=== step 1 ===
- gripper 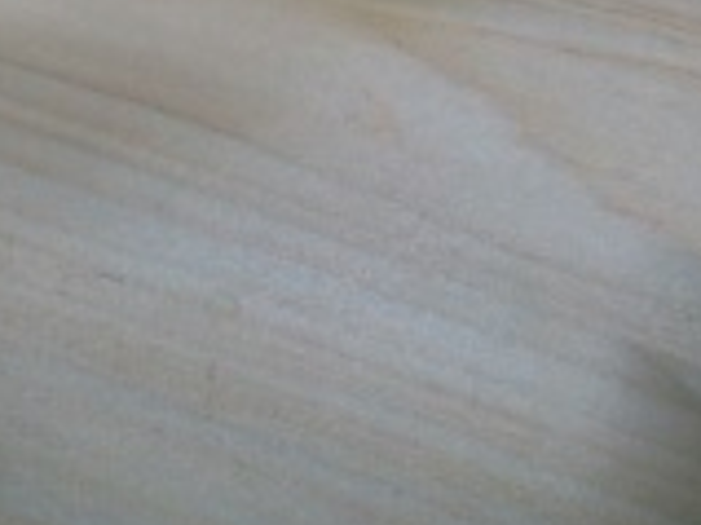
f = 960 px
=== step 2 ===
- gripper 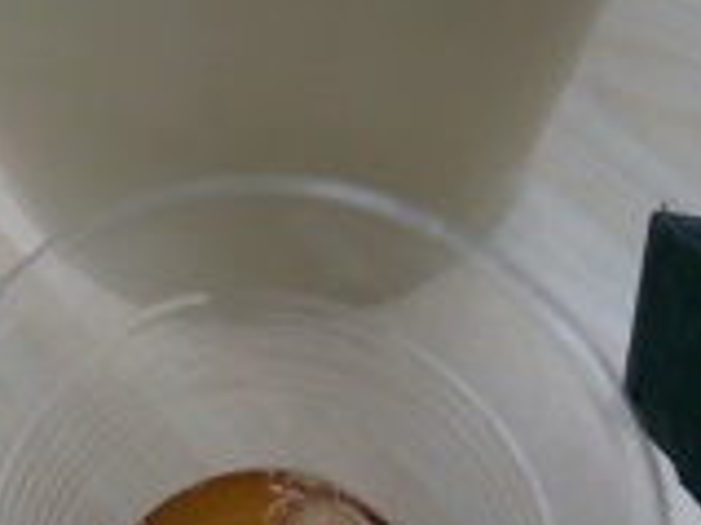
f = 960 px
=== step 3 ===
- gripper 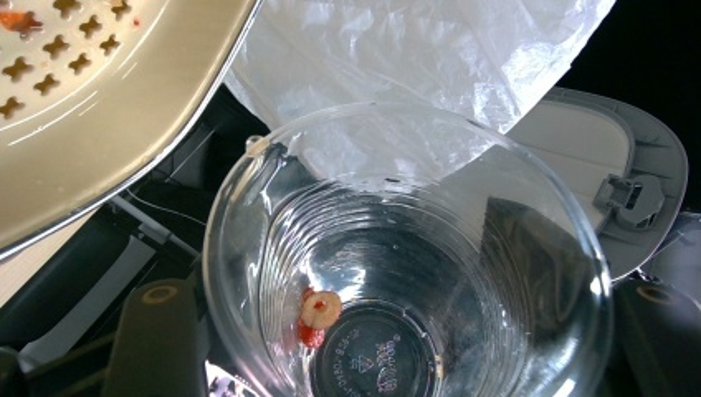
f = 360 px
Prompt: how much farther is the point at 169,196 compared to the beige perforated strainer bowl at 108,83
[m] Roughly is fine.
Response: around 1.92 m

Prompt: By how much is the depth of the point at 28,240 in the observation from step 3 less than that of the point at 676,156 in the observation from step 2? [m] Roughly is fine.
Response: 0.14 m

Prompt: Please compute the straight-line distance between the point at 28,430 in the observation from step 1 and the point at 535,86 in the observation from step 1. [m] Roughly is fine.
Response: around 0.07 m

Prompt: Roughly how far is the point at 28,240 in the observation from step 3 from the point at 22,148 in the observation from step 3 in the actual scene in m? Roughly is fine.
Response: around 0.03 m

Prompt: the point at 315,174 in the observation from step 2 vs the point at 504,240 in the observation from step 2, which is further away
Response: the point at 504,240 in the observation from step 2

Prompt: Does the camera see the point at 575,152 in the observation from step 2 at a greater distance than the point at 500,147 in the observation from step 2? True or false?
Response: true

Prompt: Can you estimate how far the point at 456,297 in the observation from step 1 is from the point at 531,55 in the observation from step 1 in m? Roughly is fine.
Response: around 0.03 m

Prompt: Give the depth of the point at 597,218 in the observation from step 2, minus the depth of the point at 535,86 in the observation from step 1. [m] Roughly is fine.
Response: 0.11 m

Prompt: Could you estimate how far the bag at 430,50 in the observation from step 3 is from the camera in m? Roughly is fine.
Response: around 0.15 m

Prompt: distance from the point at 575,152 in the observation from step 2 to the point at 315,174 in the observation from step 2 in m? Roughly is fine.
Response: around 0.09 m

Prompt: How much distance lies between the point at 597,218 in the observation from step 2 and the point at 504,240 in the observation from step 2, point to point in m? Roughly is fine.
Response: around 0.02 m

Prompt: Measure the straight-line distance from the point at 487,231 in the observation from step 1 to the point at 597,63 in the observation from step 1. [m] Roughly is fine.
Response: around 0.03 m

